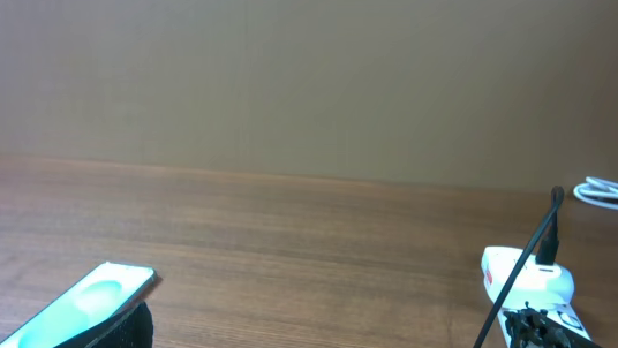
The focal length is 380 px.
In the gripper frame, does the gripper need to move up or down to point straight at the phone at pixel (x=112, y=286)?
Go down.
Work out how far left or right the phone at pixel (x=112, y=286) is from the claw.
About 22.1 centimetres left, I think.
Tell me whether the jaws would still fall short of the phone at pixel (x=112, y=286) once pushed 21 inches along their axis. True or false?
False.
